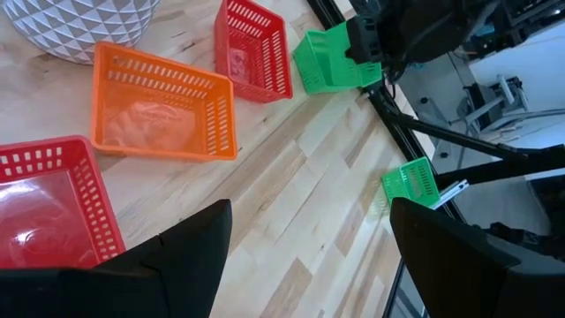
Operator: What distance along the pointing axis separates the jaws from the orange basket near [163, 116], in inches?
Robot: 10.6 inches
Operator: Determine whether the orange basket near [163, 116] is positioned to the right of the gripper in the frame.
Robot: no
